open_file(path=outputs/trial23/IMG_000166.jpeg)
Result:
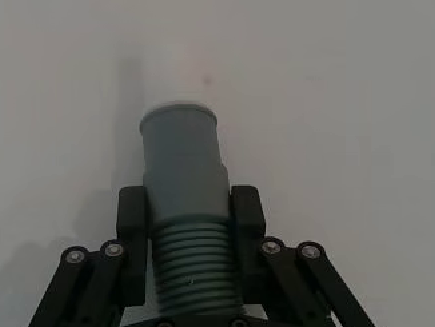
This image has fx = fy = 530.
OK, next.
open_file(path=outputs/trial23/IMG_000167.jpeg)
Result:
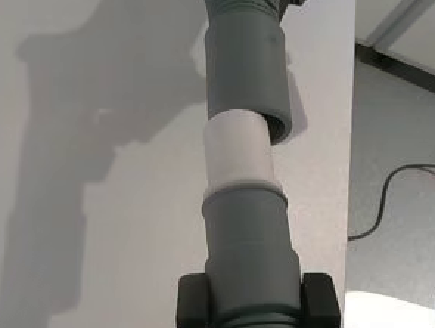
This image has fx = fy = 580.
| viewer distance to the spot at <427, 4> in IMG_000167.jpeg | 60.6 in |
